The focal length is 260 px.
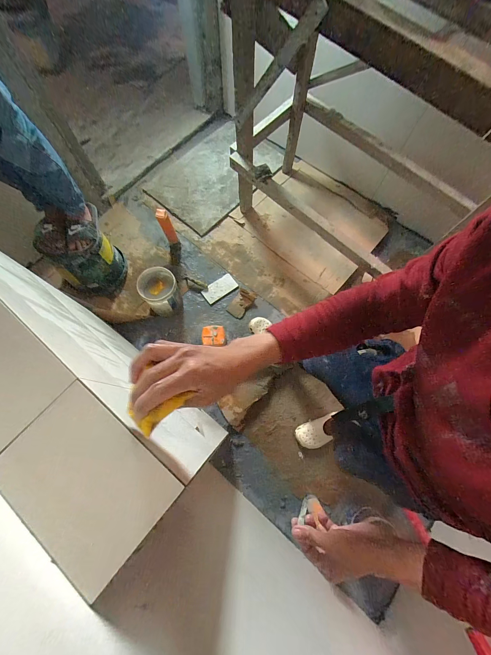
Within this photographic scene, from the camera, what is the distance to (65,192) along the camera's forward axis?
3.251 ft

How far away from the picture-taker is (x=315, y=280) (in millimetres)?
1501

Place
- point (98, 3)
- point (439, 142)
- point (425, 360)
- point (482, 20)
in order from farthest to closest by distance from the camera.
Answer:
point (98, 3) → point (439, 142) → point (482, 20) → point (425, 360)

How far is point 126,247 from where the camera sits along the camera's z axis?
61.43 inches

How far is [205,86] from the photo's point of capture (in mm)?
1747

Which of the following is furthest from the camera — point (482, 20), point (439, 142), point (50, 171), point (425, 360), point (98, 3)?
point (98, 3)

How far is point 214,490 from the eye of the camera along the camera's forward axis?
1.129m

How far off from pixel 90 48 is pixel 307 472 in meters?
2.299

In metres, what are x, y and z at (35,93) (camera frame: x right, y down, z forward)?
(-0.854, -0.952, 1.070)

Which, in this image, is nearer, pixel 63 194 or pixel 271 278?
pixel 63 194

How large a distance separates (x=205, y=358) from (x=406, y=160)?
4.442 ft

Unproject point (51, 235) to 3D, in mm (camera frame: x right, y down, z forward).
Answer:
(-818, -386, 1107)

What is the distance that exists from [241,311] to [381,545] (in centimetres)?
114.4

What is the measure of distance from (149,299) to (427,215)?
4.940 feet

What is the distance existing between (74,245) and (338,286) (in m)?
1.310

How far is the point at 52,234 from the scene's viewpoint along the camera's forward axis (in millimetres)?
1102

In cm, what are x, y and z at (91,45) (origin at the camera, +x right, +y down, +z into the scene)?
(-74.9, -136.7, 127.7)

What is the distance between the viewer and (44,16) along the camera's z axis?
1.268 meters

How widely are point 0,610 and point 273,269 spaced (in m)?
1.456

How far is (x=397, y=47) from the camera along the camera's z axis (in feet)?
1.773

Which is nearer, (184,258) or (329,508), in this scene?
(329,508)

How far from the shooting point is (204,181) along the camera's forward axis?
5.569 ft

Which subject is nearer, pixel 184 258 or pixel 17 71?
pixel 17 71
